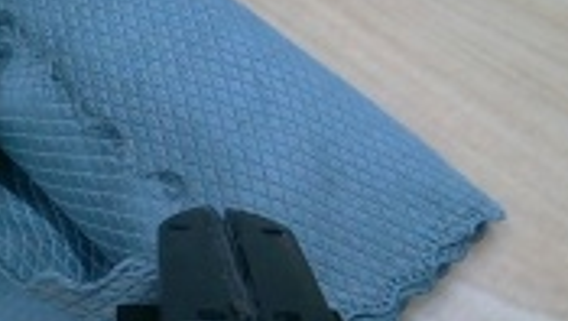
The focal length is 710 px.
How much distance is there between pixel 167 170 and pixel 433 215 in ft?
0.190

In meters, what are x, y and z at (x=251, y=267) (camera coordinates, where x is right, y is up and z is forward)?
(-0.004, -0.014, 0.090)

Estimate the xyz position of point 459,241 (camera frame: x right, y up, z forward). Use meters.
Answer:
(0.037, -0.018, 0.161)

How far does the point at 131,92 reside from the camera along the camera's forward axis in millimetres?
151

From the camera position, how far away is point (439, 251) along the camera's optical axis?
155mm

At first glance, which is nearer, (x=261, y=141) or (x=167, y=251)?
(x=167, y=251)

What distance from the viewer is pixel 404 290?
0.146 metres

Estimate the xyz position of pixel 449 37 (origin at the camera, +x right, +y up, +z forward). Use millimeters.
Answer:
(44, 33, 209)

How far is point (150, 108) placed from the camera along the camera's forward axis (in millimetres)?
149

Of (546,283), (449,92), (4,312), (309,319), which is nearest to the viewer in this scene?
(309,319)

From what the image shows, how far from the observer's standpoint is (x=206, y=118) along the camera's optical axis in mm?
150

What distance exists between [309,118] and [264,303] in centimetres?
8.0

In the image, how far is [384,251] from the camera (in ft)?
0.484

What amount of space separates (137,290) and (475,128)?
0.106 m

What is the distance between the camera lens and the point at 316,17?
0.211m

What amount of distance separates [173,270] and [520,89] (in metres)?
0.136

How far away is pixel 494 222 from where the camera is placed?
17.0 cm

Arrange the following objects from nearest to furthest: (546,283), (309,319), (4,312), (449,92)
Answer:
(309,319) → (4,312) → (546,283) → (449,92)

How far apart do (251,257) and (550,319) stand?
3.54 inches

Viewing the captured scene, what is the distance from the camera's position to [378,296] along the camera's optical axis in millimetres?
143

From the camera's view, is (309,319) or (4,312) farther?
(4,312)

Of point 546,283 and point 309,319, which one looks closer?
point 309,319

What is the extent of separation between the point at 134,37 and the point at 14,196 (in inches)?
1.79
